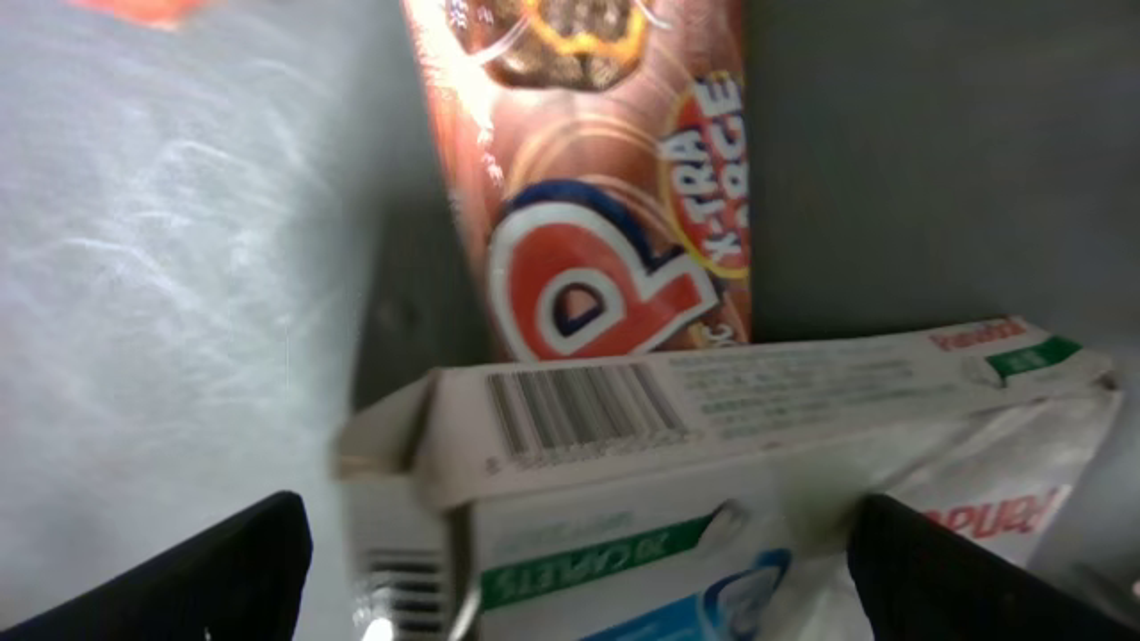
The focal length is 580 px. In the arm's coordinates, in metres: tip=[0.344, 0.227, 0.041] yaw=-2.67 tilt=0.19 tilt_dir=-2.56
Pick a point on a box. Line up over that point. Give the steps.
Box: pixel (638, 481)
Where the gripper would land: (568, 525)
Gap right in the picture: about 0.006 m
Gap up in the picture: about 0.024 m
Picture right, in the arm's axes = (cos(yaw), sin(yaw)) = (cos(-2.67), sin(-2.67)) = (-0.891, -0.454)
Picture up, in the arm's axes = (-sin(yaw), cos(yaw)) = (0.454, -0.891)
Move = gap right * picture right + gap up * picture up = 0.006 * (-0.891, -0.454) + 0.024 * (0.454, -0.891) = (0.006, -0.024) m
Target = tip + move = (0.344, 0.227) + (0.006, -0.024) = (0.350, 0.203) m
Length of the move = sqrt(0.006^2 + (-0.024)^2) = 0.025 m
Lined up to begin with (within 0.02 m)? 0.025 >= 0.02, so no
